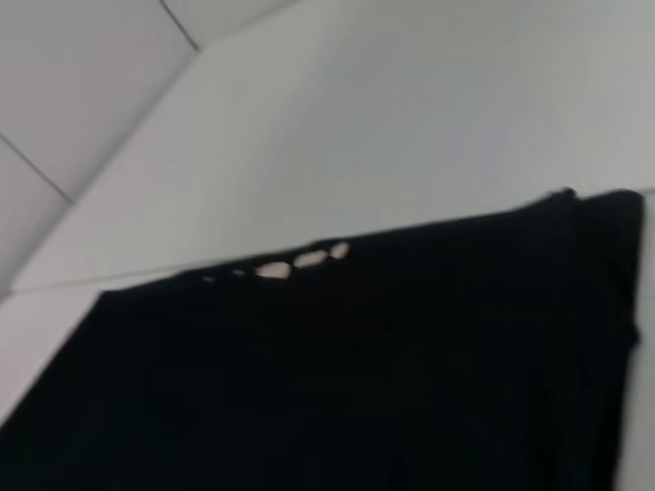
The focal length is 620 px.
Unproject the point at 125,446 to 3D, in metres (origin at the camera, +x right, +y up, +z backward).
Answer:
(-0.145, -0.138, -0.434)

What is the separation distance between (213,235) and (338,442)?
31.2cm

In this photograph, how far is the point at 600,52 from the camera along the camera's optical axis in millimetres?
463

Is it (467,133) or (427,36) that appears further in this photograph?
(427,36)

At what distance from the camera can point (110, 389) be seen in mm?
495

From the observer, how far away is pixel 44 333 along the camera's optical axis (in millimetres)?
654

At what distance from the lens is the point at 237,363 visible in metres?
0.426

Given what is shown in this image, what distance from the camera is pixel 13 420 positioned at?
1.772 feet

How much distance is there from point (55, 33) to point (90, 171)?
209 mm

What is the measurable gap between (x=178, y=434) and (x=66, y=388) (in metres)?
0.173

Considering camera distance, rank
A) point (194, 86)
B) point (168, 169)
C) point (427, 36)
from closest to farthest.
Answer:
point (427, 36), point (168, 169), point (194, 86)

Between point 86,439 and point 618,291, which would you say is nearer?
point 618,291

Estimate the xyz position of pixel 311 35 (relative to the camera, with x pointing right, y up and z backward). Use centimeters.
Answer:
(-3.1, 29.4, -86.2)

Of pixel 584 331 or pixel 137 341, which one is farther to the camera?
pixel 137 341

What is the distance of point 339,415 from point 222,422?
90 millimetres

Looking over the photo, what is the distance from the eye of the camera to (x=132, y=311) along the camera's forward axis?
567 millimetres

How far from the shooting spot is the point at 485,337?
1.060ft

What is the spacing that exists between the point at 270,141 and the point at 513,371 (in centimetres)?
45.0

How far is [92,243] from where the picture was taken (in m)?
0.761

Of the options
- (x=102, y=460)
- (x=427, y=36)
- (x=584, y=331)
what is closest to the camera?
(x=584, y=331)

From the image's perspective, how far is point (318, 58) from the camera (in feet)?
2.572

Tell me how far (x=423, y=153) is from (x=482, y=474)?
28.2 cm

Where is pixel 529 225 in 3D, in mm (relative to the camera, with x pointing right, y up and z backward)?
(114, 13, -364)
